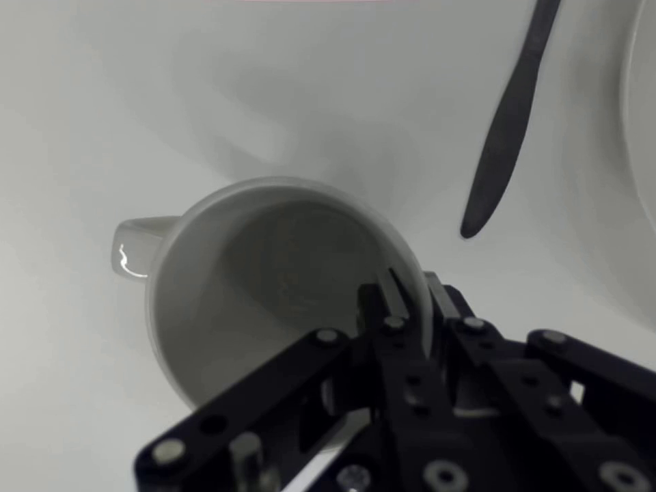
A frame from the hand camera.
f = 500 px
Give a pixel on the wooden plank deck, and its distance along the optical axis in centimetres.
The camera can't see the wooden plank deck from here.
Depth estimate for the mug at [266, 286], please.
The mug at [266, 286] lies at roughly 24.9 centimetres from the camera.
